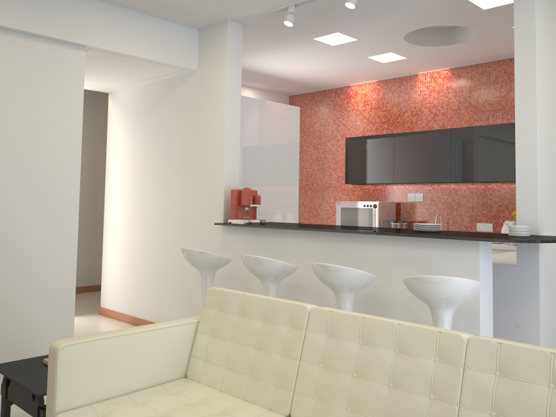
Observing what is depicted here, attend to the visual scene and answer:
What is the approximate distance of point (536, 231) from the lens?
3.85m

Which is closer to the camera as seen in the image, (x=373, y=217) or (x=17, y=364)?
(x=17, y=364)

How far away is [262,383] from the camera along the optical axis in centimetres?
270

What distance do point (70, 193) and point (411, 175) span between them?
13.5 feet

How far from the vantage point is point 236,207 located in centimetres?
511

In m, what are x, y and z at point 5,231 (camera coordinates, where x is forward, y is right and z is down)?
(4.45, -2.16, 0.18)

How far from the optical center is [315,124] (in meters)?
8.59

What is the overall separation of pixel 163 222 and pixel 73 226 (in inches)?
50.7

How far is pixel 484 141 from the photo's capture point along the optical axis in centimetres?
629

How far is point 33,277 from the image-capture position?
182 inches

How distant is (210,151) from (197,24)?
130 cm

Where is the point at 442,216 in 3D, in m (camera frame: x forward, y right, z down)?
(7.07, 2.11, 0.10)

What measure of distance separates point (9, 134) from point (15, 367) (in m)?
1.97

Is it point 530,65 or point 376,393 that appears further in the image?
point 530,65

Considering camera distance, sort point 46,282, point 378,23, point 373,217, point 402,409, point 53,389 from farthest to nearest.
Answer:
point 373,217 > point 378,23 > point 46,282 > point 53,389 > point 402,409

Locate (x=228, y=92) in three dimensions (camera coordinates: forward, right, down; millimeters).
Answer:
(5304, -485, -1132)

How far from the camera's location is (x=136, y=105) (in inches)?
254

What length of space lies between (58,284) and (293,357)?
2.89 metres

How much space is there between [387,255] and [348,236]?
14.6 inches

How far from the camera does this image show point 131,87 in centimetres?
654

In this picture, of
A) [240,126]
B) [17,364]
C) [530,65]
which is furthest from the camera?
[240,126]

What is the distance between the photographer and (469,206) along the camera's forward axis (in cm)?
680
